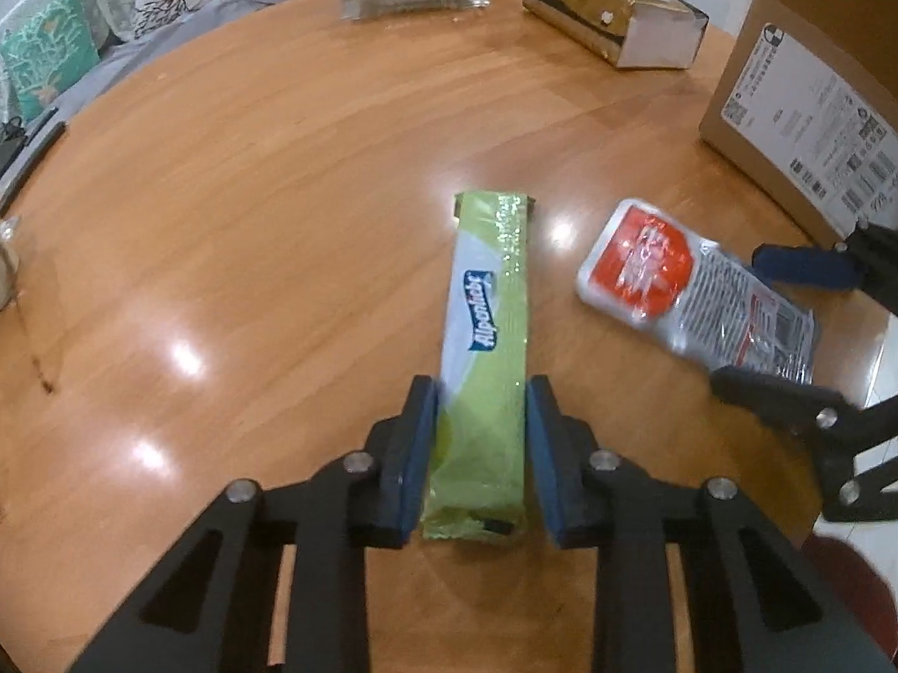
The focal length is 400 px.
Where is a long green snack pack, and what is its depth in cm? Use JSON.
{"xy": [476, 481], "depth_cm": 10.4}
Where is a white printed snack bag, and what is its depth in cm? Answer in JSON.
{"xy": [670, 282], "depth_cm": 15.1}
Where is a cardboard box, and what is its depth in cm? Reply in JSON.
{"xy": [634, 29], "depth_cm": 24.0}
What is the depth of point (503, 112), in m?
0.227
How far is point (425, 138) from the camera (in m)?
0.209
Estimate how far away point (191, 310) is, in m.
0.144
